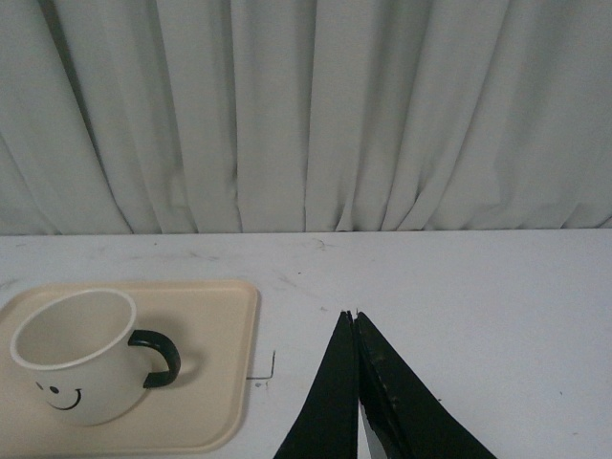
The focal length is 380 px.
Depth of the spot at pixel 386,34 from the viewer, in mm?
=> 444mm
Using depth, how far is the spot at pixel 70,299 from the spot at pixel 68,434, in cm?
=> 11.7cm
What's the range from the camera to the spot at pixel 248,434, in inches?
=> 13.1in
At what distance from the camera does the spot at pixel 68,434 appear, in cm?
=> 33.1cm
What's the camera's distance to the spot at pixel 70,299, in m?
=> 0.339m
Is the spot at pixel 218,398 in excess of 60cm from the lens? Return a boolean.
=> false
